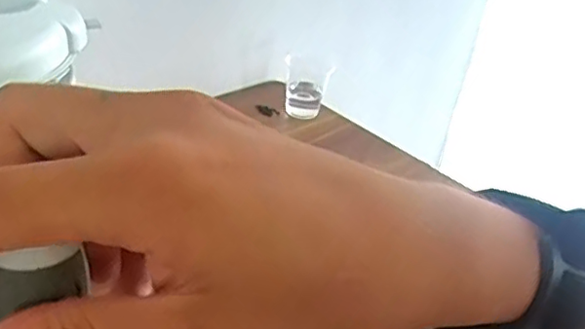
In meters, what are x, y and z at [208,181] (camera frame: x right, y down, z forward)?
(-0.019, 0.004, 0.138)

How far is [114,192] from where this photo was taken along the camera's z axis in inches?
5.23

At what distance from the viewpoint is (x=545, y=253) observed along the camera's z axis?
0.607 ft

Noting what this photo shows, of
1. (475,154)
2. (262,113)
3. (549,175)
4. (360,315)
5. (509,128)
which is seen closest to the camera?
(360,315)

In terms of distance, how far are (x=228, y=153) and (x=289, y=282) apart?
3.5 cm

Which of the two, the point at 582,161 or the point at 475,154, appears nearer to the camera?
the point at 582,161

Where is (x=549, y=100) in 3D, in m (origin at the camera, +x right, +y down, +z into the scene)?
(0.487, -0.121, 1.135)

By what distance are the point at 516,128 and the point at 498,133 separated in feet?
0.410

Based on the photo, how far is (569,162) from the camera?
1139 mm

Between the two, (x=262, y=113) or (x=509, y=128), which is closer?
(x=262, y=113)

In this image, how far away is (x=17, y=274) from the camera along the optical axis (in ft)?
0.475

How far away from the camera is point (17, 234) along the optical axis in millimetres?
131

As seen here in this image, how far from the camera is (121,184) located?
0.133 meters

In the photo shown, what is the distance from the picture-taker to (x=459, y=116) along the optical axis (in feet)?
5.355

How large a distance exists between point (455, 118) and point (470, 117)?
90mm

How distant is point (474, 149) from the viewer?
155.7 cm

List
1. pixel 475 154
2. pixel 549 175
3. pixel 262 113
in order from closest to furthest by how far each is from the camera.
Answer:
pixel 262 113
pixel 549 175
pixel 475 154

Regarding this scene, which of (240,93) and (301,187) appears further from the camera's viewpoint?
(240,93)

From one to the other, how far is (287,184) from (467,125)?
151.1 centimetres

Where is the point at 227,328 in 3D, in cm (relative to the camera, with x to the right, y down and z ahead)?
(-1.6, 4.0, 14.5)

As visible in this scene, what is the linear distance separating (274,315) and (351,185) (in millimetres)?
42

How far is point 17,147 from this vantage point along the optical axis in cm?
16.2

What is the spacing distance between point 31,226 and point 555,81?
1.153 meters
